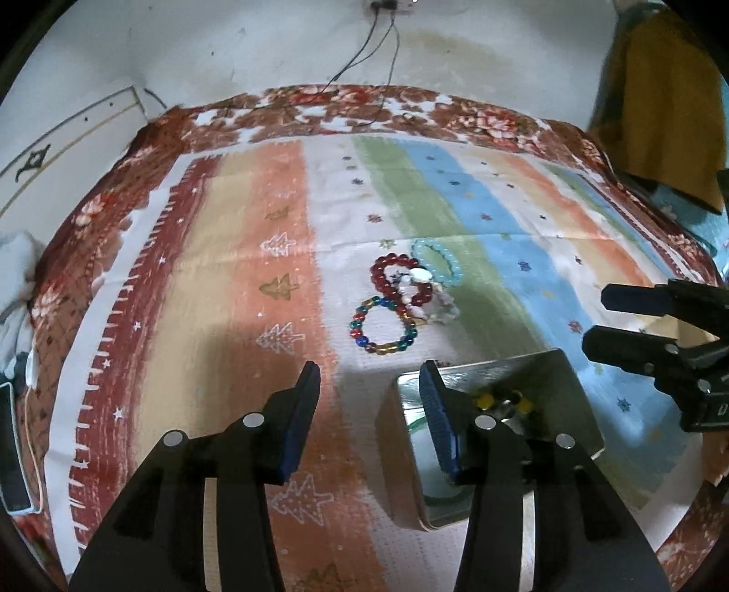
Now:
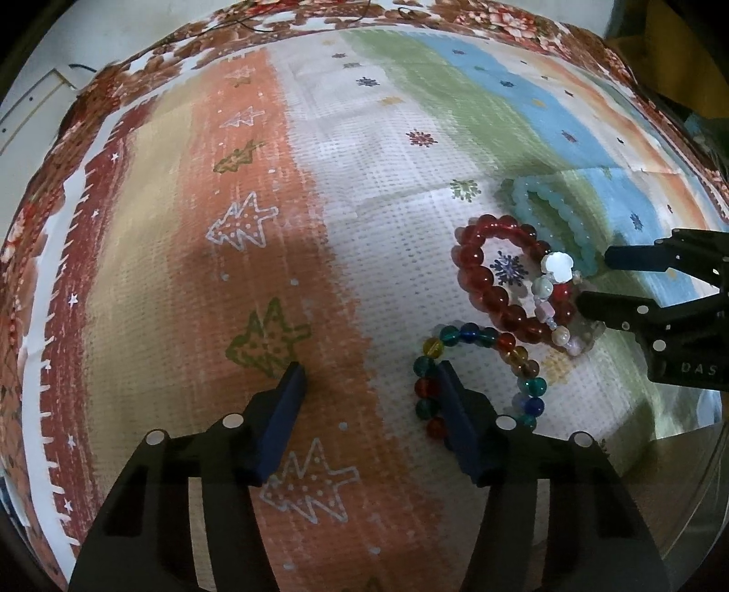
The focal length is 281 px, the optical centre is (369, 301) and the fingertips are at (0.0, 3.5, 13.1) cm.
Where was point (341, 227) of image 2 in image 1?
[322, 253]
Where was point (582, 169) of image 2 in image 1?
[480, 234]
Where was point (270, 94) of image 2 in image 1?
[300, 180]
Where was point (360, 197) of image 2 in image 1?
[334, 241]
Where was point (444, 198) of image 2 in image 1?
[374, 246]
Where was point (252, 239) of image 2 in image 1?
[281, 252]
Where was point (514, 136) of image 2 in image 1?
[436, 217]
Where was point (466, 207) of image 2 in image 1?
[384, 251]
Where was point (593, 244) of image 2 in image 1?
[465, 272]
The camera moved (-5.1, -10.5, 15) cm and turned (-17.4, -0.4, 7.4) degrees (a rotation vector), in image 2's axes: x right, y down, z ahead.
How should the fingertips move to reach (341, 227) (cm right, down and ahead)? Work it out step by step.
In image 1: (322, 253)
Lens distortion: small
Corrected for the turn = (322, 253) rotated by (17.4, 0.4, -7.4) degrees = (307, 165)
Shift in y = 165 - 227 = -62 px
Pixels from centre = 165 - 301 = -136 px
Depth = (focal length * move down - pixels from centre * move ahead) / shift = (281 * (-10.5) - (-136) * 15) / (-62) = (-2950.5 - (-2040)) / (-62) = -910.5 / (-62) = 14.7 cm
Right of the camera = (x - centre x) * depth / focal length = (341 - 369) * 14.7 / 281 = -1.5 cm
Down from the camera = (y - centre y) * depth / focal length = (227 - 301) * 14.7 / 281 = -3.9 cm
From the fingertips = (right, down, depth) - fingertips = (-1.5, -3.9, 14.7) - (0.0, 3.5, 13.1) = (-1.5, -7.4, 1.6) cm
Between the fingers? no
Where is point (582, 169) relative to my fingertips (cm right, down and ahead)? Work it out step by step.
In image 1: (480, 234)
Lens distortion: too large to triangulate
Depth ≈ 18.1 cm
Right of the camera ≈ 19.8 cm
Down from the camera ≈ -12.1 cm
From the fingertips = (right, down, depth) - fingertips = (19.8, -12.1, 18.1) - (0.0, 3.5, 13.1) = (19.8, -15.6, 5.0) cm
Between the fingers? no
